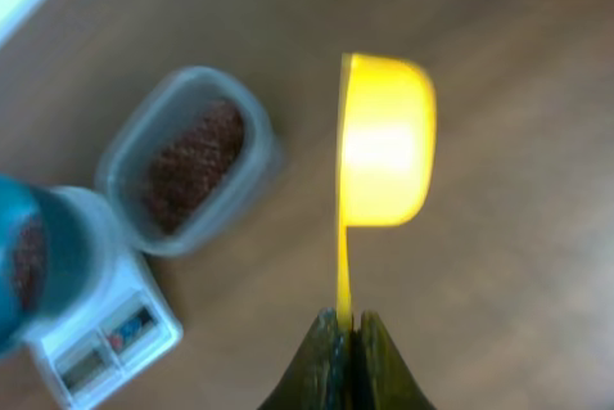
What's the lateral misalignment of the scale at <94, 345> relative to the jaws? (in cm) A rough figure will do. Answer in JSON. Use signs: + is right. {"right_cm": -27}
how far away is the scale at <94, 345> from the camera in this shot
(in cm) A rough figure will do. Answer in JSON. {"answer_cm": 42}
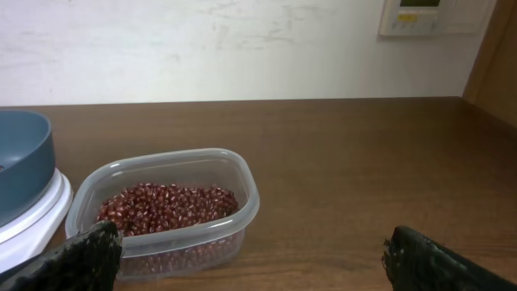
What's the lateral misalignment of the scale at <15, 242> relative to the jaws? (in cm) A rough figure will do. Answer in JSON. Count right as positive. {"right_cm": -23}
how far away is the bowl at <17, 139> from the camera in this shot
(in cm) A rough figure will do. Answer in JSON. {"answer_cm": 34}
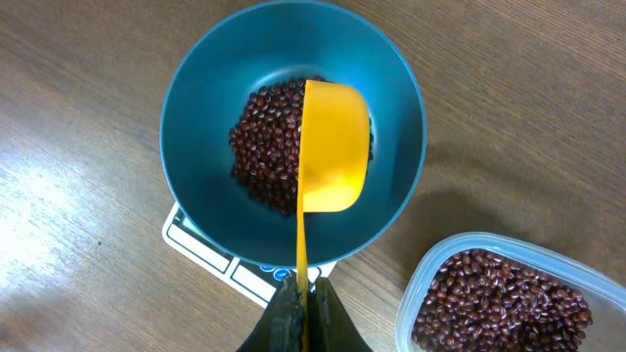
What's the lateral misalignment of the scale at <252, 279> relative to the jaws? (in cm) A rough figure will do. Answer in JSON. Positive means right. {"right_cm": -5}
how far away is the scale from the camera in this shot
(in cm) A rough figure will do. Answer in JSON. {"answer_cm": 29}
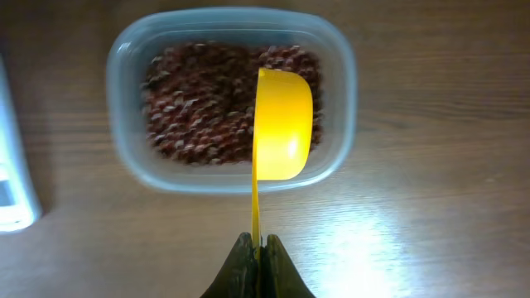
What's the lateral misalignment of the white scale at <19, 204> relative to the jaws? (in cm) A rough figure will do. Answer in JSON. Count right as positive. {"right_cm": -21}
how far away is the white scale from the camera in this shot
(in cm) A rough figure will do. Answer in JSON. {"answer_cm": 23}
